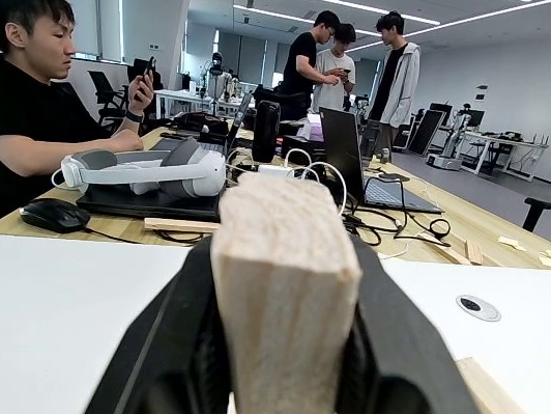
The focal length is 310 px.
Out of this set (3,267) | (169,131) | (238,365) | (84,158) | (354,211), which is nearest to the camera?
(238,365)

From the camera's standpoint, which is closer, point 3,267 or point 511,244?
point 3,267

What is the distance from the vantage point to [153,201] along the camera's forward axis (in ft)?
1.907

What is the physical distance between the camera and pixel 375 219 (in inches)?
29.13

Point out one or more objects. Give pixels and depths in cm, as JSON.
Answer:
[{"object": "mouse", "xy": [49, 215], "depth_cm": 48.5}, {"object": "headset", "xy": [150, 172], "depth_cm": 55.6}]

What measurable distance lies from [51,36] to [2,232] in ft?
2.211

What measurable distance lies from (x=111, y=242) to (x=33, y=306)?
14.8 cm

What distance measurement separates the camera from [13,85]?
2.854 ft

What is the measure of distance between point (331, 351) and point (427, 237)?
2.298 ft

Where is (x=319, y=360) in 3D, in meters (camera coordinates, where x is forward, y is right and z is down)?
(0.060, 0.009, 0.030)

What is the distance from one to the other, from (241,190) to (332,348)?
0.042 m

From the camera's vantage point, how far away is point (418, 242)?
2.123ft

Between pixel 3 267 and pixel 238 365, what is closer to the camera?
pixel 238 365

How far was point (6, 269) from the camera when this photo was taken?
373mm

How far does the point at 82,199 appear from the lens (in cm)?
55.3

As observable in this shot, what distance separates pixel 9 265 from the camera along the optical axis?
1.247 ft

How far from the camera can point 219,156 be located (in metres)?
0.637

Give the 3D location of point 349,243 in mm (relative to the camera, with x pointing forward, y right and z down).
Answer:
(64, 15, 8)
